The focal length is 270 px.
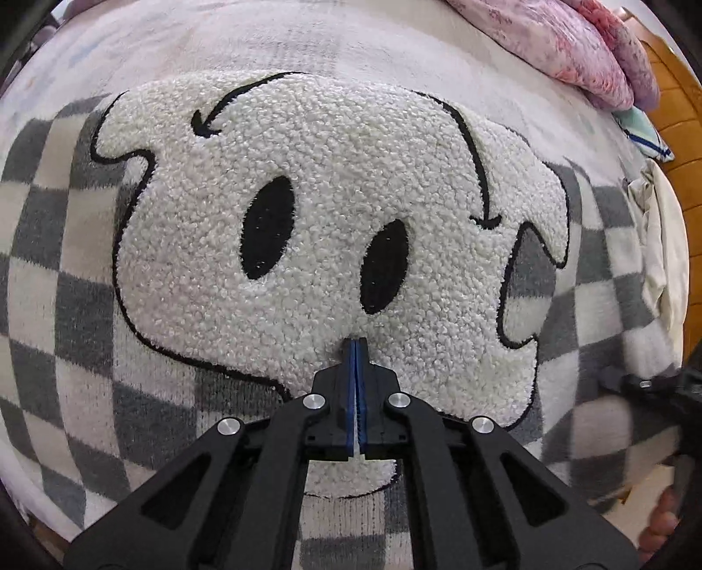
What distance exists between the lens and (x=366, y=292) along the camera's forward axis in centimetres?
13.2

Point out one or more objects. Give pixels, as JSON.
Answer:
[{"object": "person", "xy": [662, 521]}, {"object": "grey-and-white checked sweater", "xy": [57, 272]}, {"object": "pale folded cloth", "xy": [662, 245]}, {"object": "bed", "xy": [306, 48]}]

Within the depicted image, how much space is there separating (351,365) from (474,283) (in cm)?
8.6

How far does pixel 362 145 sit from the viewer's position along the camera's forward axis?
12.6cm

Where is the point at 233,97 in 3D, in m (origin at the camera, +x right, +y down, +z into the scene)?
(-0.065, -0.101, 0.112)

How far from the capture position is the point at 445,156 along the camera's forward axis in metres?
0.135

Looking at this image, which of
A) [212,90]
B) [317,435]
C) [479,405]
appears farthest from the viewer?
[479,405]

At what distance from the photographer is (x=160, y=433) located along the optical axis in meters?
0.107

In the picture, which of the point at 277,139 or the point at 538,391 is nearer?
the point at 277,139

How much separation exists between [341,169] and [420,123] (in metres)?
0.055

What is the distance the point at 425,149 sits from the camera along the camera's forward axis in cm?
13.2

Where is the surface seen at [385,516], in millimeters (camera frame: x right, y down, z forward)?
(21, 152, 128)

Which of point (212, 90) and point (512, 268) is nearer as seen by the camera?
point (212, 90)

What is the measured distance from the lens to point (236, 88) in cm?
11.3

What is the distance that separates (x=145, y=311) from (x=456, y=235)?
171 mm

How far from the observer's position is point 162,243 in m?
0.110

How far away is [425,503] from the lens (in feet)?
0.137

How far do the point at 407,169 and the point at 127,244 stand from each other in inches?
6.07
